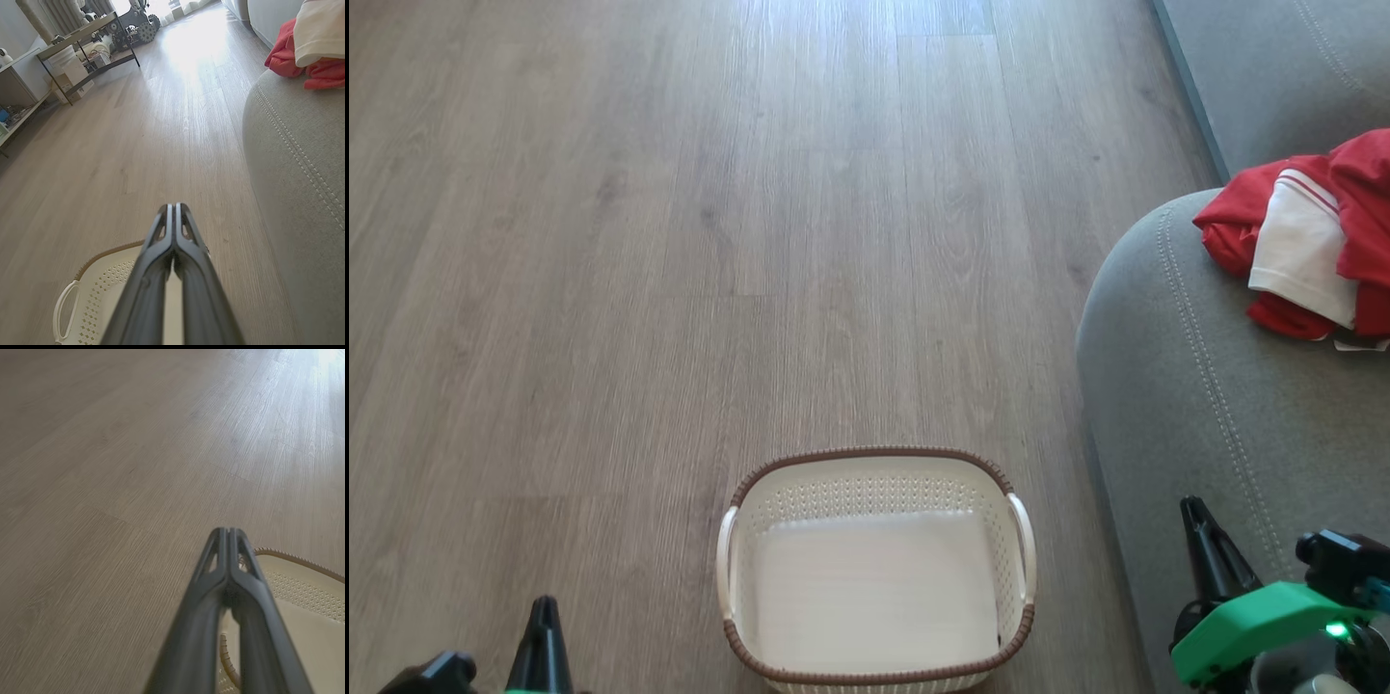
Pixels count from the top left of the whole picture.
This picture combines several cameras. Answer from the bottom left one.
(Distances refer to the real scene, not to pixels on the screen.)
So how far is point (x=81, y=367) from point (x=220, y=506)? No need to be exact.
~74 centimetres
In terms of distance from the camera, does point (x=2, y=563) exceed point (x=81, y=367)? (Y/N)
N
What's the camera depth reading for point (x=23, y=562)? No need to be exact.
~56 centimetres
depth of point (x=114, y=564)
No need to be exact.
~58 centimetres
Checking: how far is point (x=36, y=459) from my camera right now? No need to be exact.
~72 centimetres
